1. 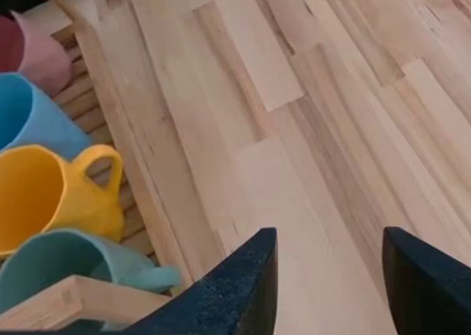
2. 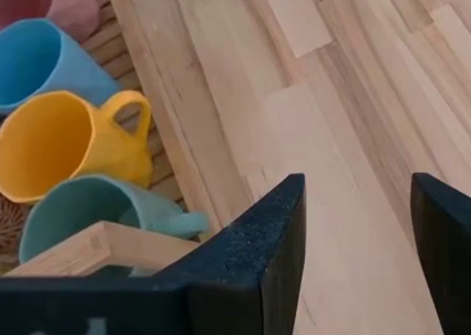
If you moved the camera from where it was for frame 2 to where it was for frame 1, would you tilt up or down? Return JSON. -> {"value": "up"}
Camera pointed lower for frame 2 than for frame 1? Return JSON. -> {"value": "yes"}
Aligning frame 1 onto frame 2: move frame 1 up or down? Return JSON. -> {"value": "up"}
